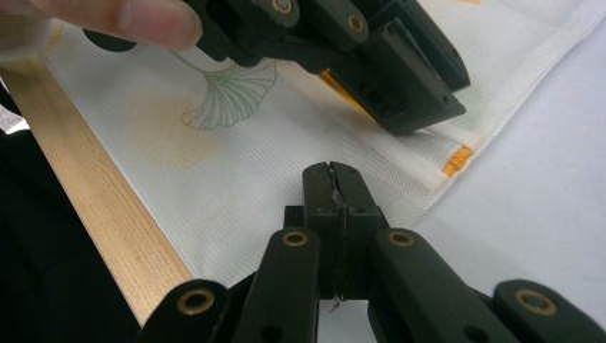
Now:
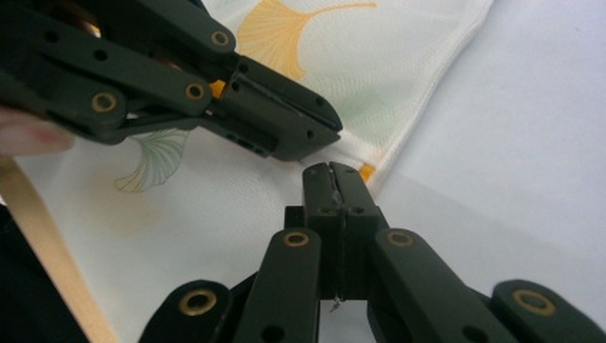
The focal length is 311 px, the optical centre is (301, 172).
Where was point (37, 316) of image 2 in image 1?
[28, 240]
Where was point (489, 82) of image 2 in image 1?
[578, 88]
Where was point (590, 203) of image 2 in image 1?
out of view
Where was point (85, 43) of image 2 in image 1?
out of view
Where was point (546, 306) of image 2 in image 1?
on the gripper
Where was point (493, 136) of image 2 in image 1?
[577, 138]
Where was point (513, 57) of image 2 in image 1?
out of view
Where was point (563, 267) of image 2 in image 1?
out of view
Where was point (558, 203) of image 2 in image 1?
out of view
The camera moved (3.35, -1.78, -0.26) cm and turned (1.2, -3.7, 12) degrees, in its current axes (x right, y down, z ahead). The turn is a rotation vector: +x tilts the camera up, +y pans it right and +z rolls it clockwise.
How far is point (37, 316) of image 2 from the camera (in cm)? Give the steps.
Same point in image 1: (28, 240)
Lens distortion: small
Corrected for the turn = (28, 240) rotated by (-1.2, 3.7, -12) degrees = (79, 294)
Shift in x = 79 - 37 = 42 px
Pixels from centre = 79 - 301 = -222 px
Depth = (focal length · move right - pixels from centre · move ahead) / shift = (311 · 3.35 - (-222) · (-0.26)) / 42 = (1041.85 - 57.72) / 42 = 984.13 / 42 = 23.4 cm
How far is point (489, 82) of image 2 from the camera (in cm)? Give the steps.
Same point in image 1: (578, 88)
Lens distortion: small
Corrected for the turn = (578, 88) rotated by (-1.2, 3.7, -12) degrees = (589, 29)
Shift in x = 589 - 489 = 100 px
Pixels from centre = 589 - 301 = 288 px
Depth = (focal length · move right - pixels from centre · move ahead) / shift = (311 · 3.35 - 288 · (-0.26)) / 100 = (1041.85 - (-74.88)) / 100 = 1116.73 / 100 = 11.2 cm
